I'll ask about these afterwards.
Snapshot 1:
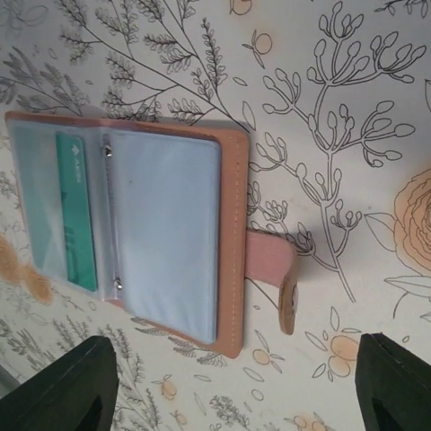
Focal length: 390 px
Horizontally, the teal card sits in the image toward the left.
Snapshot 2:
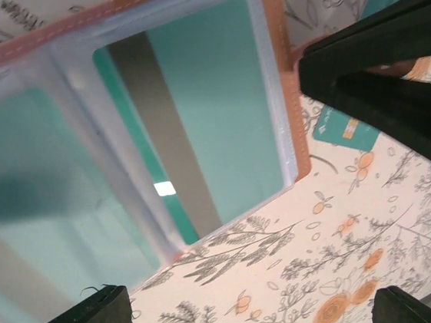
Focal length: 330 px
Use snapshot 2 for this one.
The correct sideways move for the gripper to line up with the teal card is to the right.
